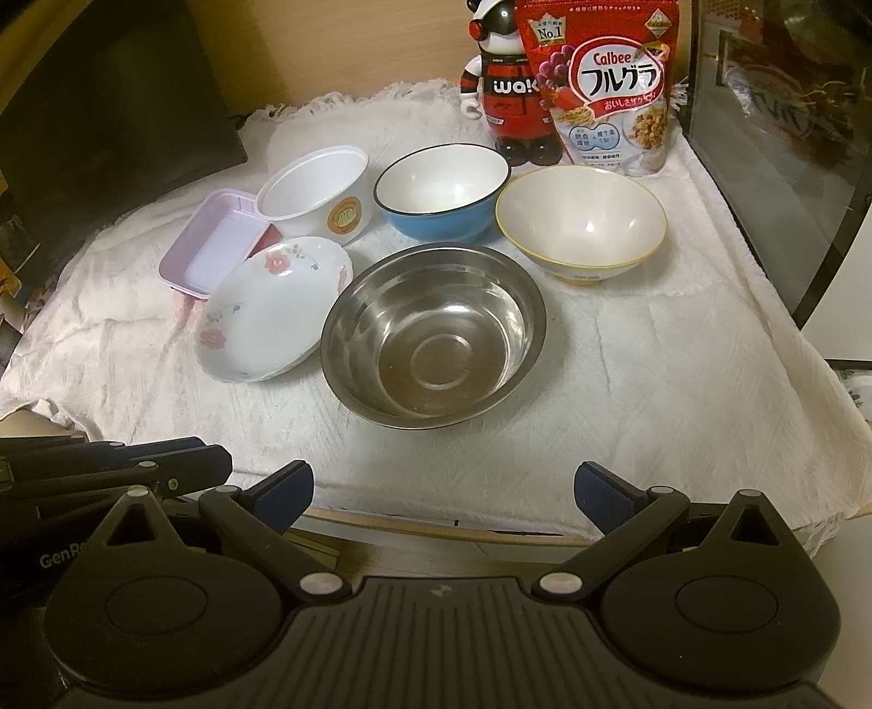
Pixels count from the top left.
Depth check: which is nearer the camera, the steel bowl seen at <432, 331> or the flowered plate? Use a full sentence.
Of the steel bowl seen at <432, 331> and the flowered plate, the shallower in depth is the steel bowl.
Tell me which of the red cereal bag and the pink rectangular tray is more distant from the lens. Use a full sentence.
Comparing how far the red cereal bag and the pink rectangular tray are from the camera, the farther is the pink rectangular tray.
Along the viewing direction, how far away is the blue bowl seen at <441, 190>? Use a full sentence.
The distance from the camera to the blue bowl seen at <441, 190> is 0.421 m.
Which object lies further away from the lens, the white plastic cup bowl seen at <316, 190> or the yellow-rimmed white bowl seen at <580, 220>? Use a full sentence.
Of the pair the white plastic cup bowl seen at <316, 190> and the yellow-rimmed white bowl seen at <580, 220>, the one farther out is the white plastic cup bowl.
